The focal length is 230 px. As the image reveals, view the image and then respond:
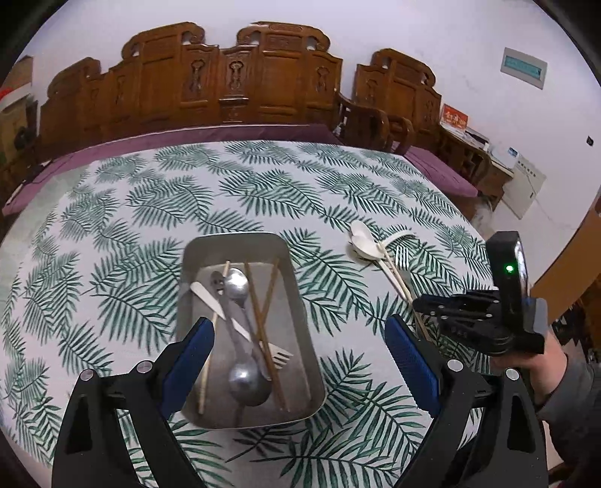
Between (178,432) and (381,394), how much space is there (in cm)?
21.8

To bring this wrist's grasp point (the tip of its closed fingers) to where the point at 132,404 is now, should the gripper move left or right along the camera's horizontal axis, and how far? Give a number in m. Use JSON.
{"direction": "left", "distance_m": 0.055}

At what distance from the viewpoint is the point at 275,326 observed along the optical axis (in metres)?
0.253

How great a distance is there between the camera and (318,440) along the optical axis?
0.172 metres

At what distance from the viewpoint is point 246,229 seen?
1.176ft

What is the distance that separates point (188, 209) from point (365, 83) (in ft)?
4.433

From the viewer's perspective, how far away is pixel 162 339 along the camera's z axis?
21.6cm

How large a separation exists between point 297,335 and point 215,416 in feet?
0.417

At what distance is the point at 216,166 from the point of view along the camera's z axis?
49.0 cm

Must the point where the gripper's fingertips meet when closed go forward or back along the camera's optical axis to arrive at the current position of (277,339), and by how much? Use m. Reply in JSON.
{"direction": "forward", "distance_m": 0.113}

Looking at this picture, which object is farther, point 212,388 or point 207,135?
point 207,135

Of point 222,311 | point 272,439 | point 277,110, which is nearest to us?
point 272,439

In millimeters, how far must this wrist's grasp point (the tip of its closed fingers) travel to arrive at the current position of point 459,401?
97

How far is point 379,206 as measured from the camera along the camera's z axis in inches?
18.40

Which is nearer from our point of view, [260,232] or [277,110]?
[260,232]

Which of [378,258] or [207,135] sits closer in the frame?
[378,258]

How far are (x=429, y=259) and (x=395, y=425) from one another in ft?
0.966

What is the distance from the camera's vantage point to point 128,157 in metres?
0.504

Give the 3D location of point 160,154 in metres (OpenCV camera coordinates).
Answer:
(-0.395, -0.287, 0.521)

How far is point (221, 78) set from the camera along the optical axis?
36.39 inches

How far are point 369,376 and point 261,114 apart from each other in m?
1.291

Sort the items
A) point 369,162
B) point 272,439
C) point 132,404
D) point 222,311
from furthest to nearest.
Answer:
1. point 369,162
2. point 222,311
3. point 272,439
4. point 132,404

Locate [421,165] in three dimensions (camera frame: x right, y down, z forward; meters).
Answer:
(0.616, -0.457, 0.993)

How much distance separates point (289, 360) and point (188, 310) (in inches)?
4.89

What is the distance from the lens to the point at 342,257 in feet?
1.135

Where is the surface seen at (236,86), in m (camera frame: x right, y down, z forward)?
(-0.345, -0.916, 0.972)

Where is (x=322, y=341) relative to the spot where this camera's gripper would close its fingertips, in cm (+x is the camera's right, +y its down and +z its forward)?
(2.6, 6.3, 12.0)
